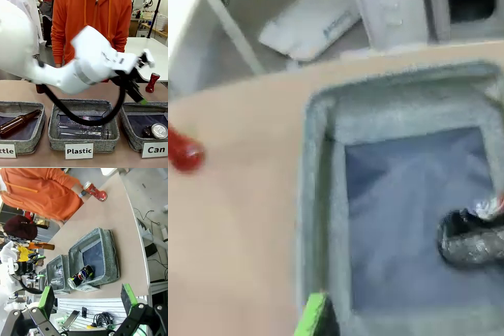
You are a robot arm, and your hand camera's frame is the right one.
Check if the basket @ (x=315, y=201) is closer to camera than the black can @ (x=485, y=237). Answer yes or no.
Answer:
No
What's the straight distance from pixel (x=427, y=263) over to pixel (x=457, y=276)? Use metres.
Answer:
0.033 m
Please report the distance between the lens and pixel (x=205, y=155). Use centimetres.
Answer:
52.4 cm
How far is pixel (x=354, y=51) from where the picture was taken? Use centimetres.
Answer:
185.2 cm
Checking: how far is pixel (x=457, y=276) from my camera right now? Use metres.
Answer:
0.342 m
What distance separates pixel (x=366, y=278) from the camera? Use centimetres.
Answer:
36.6 cm
